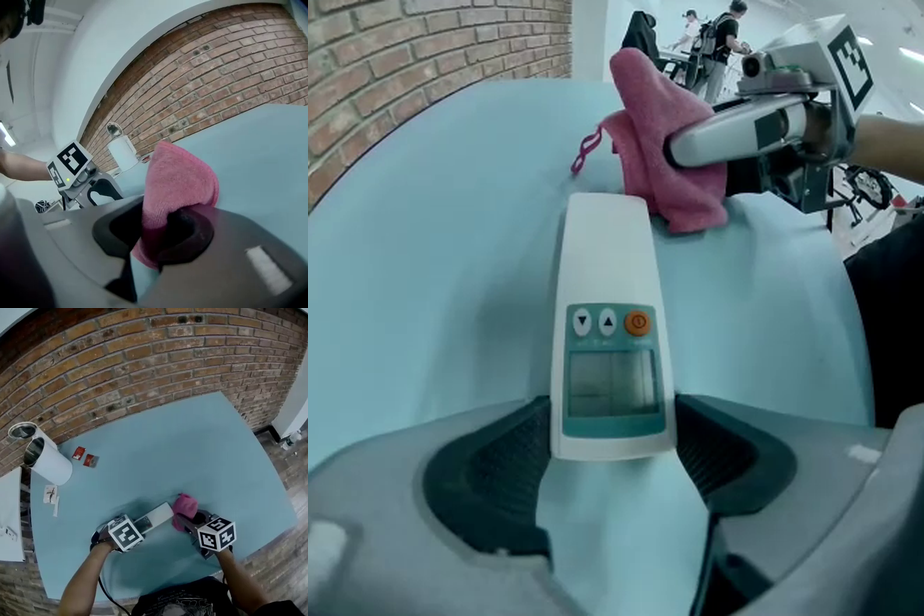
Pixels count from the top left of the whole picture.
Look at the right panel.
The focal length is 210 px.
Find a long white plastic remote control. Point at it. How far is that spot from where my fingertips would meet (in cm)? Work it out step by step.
Where the fingertips would meet: at (628, 390), depth ≈ 11.0 cm
Long white plastic remote control: at (609, 308), depth ≈ 10.0 cm
Ahead = object depth − fingertip depth = 10.0 − 11.0 = -1.0 cm
Right of the fingertips ≈ -1.0 cm
Down from the fingertips ≈ -4.6 cm
Total distance = √(ahead² + right² + down²) = √((-1.0)² + (-1.0)² + (-4.6)²) = 4.8 cm
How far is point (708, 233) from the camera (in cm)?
15.9
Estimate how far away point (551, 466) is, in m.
0.083
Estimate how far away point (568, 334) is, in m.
0.093
